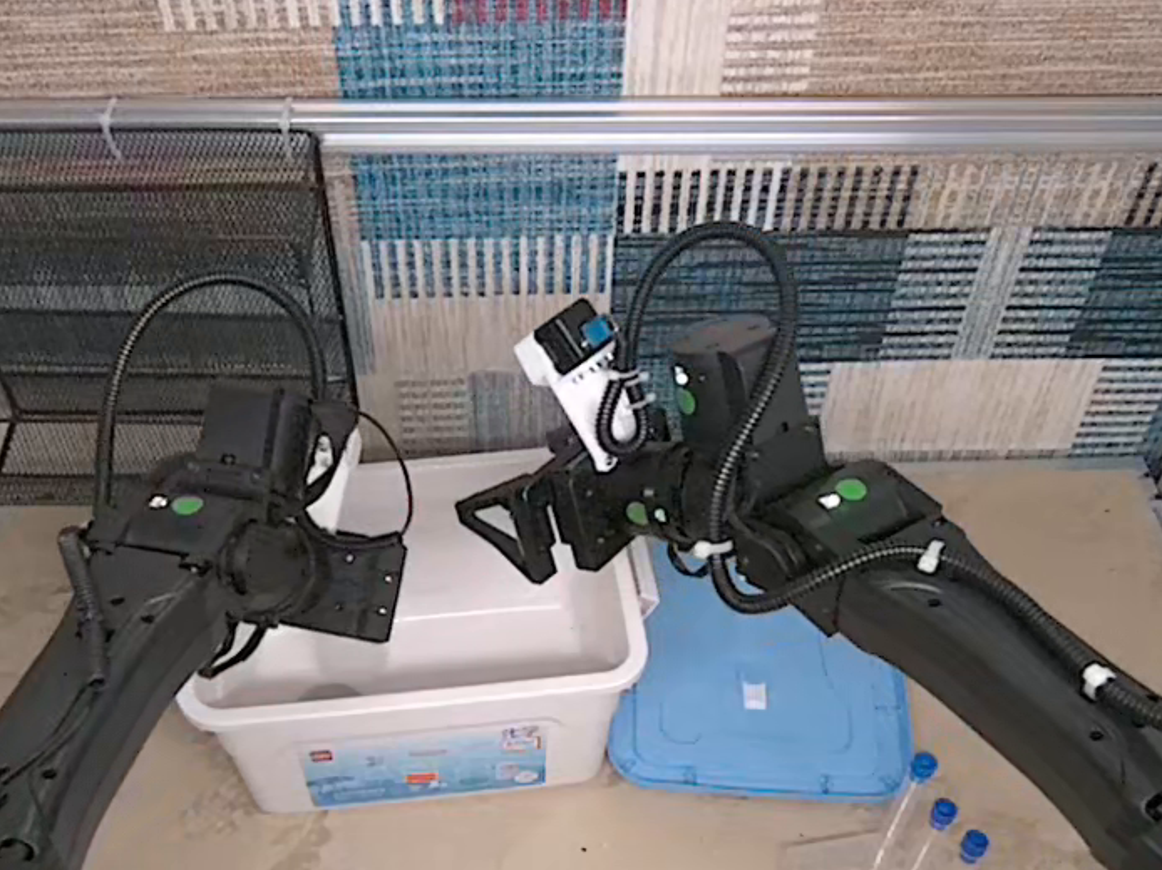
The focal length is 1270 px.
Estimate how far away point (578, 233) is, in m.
1.084
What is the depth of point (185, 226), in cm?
105.2
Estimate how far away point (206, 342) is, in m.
1.152
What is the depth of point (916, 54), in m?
0.964
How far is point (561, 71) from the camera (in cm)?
96.7
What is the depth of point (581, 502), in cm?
73.7
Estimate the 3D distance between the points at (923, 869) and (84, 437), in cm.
85.2
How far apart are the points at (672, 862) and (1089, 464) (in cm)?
64.4
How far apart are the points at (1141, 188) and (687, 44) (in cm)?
41.3
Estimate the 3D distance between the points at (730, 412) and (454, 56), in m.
0.453
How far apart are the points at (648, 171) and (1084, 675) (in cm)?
64.3
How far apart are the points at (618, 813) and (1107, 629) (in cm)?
48.7
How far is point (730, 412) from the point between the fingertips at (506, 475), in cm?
20.7
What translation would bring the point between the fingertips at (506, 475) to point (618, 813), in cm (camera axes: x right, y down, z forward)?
8.6, 25.0, 16.6
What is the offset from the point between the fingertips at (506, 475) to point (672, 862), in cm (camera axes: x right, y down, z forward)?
12.5, 28.2, 13.8
